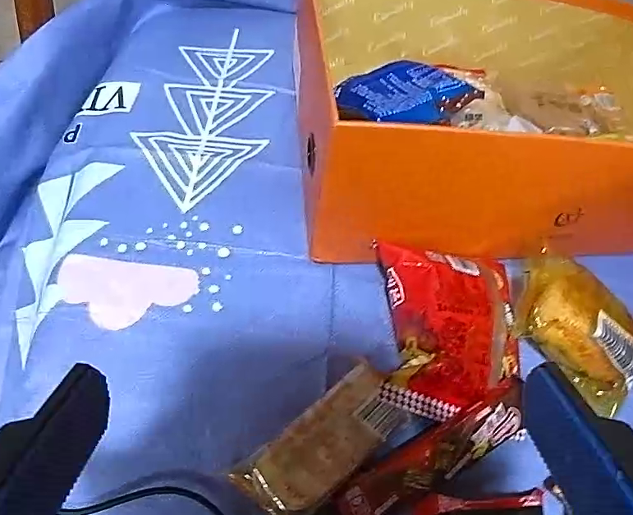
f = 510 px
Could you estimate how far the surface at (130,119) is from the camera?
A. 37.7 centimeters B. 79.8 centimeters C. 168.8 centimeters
A

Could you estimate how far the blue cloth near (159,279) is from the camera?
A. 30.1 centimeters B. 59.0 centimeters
A

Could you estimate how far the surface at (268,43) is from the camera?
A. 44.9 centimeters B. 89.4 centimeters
A

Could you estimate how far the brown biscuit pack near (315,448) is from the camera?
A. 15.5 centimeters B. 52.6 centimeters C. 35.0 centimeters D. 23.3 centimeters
D

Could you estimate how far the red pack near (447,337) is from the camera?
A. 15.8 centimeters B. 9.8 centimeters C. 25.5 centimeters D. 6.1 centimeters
C

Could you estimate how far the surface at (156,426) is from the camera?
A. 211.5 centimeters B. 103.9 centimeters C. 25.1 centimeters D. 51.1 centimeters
C

